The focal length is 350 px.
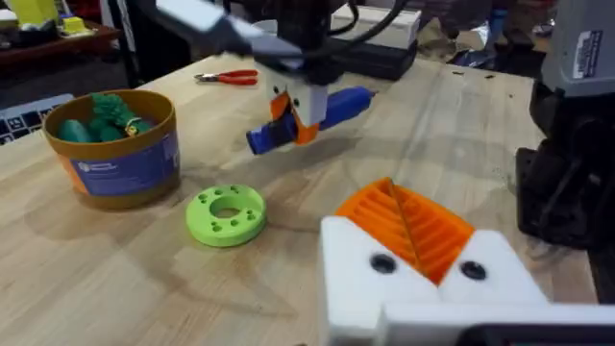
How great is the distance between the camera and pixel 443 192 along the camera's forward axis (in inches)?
18.27

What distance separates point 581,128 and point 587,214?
11.7 centimetres

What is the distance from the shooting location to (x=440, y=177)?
49.3 cm

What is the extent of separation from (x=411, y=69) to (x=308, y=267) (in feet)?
2.177

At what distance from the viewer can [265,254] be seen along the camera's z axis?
1.208ft

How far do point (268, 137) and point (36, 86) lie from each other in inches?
132.51

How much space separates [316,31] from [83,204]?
0.340 m

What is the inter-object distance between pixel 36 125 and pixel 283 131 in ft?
4.375

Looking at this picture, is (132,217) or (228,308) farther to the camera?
(132,217)

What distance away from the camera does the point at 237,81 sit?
0.738 metres

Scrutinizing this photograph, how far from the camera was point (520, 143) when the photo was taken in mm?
577

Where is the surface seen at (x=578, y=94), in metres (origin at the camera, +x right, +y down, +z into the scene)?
(0.275, -0.082, 0.353)

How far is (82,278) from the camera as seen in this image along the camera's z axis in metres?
0.337

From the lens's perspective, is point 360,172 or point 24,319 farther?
point 360,172

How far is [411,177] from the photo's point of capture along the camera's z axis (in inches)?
19.29

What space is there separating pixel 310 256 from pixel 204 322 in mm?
122

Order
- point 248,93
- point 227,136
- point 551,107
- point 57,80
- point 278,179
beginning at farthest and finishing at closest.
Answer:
point 57,80, point 248,93, point 227,136, point 278,179, point 551,107

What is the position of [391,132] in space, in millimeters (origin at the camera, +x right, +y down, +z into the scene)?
(147, -75, 595)

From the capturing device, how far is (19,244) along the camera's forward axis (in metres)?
0.368

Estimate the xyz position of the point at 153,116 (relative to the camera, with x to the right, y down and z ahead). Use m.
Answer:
(-0.201, -0.079, 0.464)

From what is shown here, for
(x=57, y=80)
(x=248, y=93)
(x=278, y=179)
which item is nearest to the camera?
(x=278, y=179)

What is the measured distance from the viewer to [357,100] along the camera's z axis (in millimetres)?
513

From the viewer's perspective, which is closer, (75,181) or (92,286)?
(92,286)
